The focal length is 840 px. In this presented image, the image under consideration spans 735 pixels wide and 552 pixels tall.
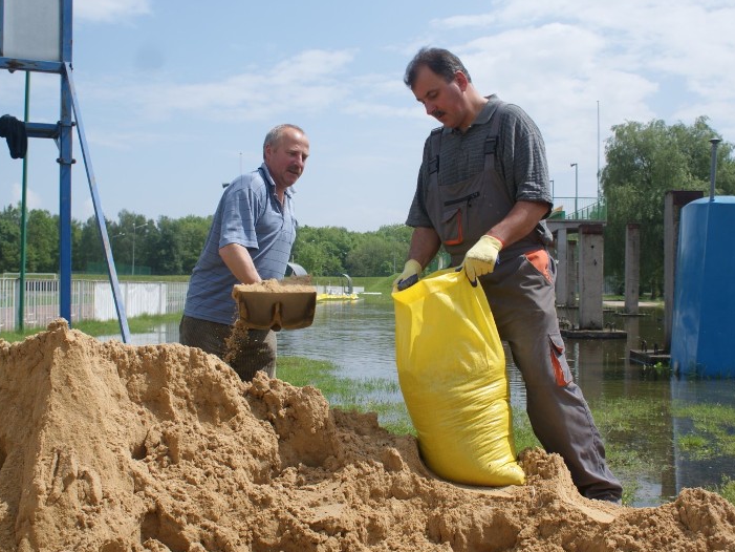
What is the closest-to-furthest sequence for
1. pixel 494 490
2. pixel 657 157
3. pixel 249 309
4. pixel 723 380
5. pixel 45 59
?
1. pixel 494 490
2. pixel 249 309
3. pixel 45 59
4. pixel 723 380
5. pixel 657 157

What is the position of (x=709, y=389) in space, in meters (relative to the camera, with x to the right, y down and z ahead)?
(3.44, 1.15, 8.40)

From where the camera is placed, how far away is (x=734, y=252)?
8.95 m

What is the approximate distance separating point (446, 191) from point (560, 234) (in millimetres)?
17681

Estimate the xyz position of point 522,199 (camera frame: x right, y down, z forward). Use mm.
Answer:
(638, -312, 3434)

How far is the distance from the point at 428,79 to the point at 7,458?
2.19 meters

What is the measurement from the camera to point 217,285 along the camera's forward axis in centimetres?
451

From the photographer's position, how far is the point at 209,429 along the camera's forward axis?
3.05 m

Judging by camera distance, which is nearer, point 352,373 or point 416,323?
point 416,323

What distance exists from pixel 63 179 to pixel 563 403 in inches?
201

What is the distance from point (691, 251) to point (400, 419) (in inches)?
181

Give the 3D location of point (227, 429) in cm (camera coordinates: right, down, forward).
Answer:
(-51, 56, 307)

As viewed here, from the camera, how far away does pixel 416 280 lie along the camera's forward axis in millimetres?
3702

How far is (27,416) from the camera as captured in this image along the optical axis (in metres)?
2.80

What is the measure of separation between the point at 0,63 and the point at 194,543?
5.71 metres

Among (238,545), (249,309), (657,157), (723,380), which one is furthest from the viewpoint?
(657,157)

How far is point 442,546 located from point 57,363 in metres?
1.41

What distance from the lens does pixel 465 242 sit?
3714mm

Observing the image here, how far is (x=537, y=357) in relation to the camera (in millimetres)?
3448

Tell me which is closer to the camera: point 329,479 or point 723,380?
point 329,479

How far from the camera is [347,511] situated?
2808 mm

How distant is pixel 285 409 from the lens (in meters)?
3.24

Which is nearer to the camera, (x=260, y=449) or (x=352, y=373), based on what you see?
(x=260, y=449)
